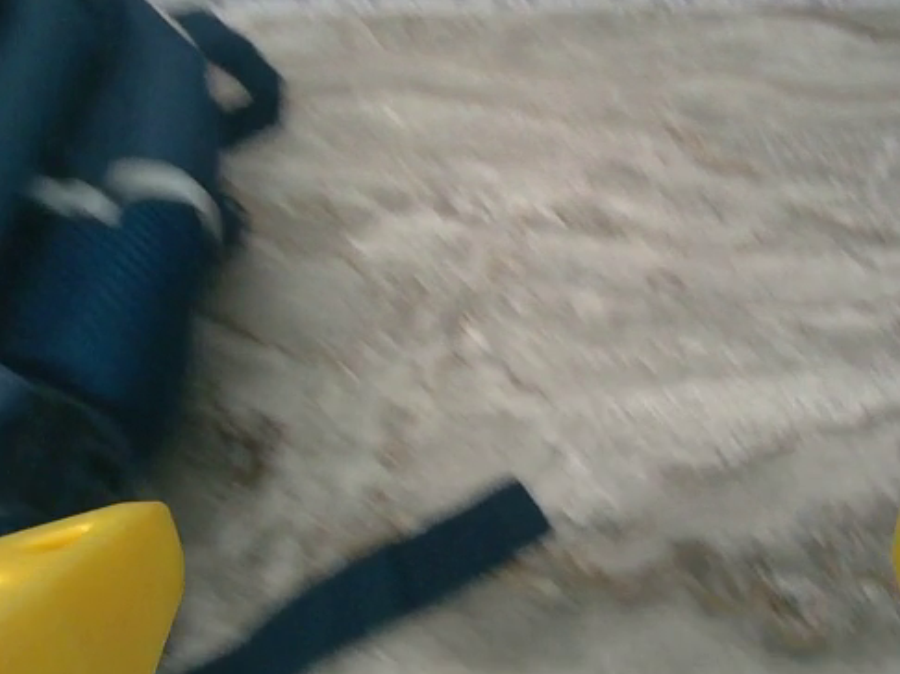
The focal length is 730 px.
What is the projected distance from the fingertips to the loose navy strap at x=378, y=580 along the approach direction? Use a full sentence.
=> Counting only the direction the gripper points, the loose navy strap at x=378, y=580 is ahead of the jaw tips by 8.9cm.
What lateral offset separates the loose navy strap at x=378, y=580 from the gripper's fingertips? Use a full sentence.
=> Centering the tool tip on the loose navy strap at x=378, y=580 calls for a sideways translation of 4.9cm left.
Should the gripper go up or down in the onboard camera view so it's aimed squarely at the loose navy strap at x=378, y=580? Use a full sentence.
=> In my own camera frame, to point at the loose navy strap at x=378, y=580 I have to go down.
